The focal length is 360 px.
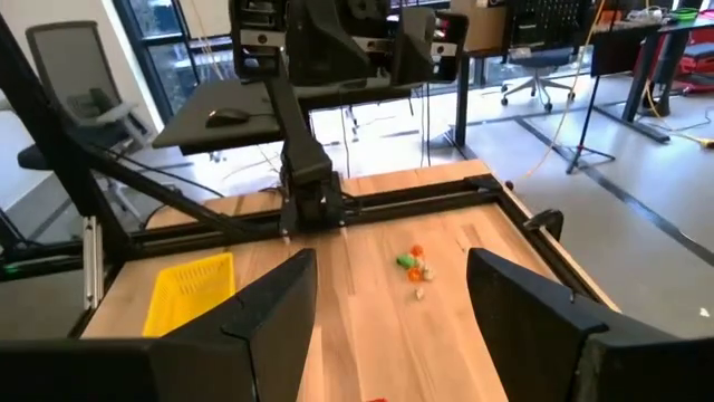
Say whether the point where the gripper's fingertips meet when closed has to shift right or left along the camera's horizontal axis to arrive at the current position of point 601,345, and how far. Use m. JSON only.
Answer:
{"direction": "right", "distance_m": 0.026}

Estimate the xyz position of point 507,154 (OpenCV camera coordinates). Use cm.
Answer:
(103.2, -33.0, 259.8)

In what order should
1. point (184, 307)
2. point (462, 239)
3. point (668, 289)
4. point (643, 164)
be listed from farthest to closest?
point (643, 164) > point (668, 289) > point (462, 239) > point (184, 307)

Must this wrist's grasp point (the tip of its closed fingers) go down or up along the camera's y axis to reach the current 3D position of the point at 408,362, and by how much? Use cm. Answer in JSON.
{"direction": "down", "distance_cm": 18.4}

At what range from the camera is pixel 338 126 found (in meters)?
3.277

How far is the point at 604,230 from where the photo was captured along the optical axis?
1.856 meters

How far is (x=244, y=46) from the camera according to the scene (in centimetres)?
25.8

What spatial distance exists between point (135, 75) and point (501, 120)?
3192 millimetres

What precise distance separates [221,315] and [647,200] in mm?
2548

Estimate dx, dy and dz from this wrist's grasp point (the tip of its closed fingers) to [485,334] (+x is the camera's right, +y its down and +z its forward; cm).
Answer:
(2.1, 1.6, -1.6)

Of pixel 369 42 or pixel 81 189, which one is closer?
pixel 369 42

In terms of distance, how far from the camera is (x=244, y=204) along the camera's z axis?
2.595 feet

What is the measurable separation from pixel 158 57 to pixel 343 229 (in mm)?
3373

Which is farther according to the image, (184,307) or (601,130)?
(601,130)

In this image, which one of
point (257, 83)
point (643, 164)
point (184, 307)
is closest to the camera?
point (184, 307)

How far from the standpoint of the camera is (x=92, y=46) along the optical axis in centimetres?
201.6

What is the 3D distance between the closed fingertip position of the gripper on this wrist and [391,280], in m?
0.473

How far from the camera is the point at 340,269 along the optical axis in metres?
0.601

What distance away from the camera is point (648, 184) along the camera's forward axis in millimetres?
2151

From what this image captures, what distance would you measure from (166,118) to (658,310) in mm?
3886

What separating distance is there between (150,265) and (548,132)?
2.934 meters

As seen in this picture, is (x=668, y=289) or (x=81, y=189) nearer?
(x=81, y=189)

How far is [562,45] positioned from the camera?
80.66 inches

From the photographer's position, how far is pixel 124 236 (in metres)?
0.647

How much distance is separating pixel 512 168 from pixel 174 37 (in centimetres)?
300.3

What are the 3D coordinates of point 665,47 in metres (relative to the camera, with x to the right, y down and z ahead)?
(2.238, -1.135, 2.651)

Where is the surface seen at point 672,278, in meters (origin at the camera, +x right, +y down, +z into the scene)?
(1.349, 0.342, 1.562)
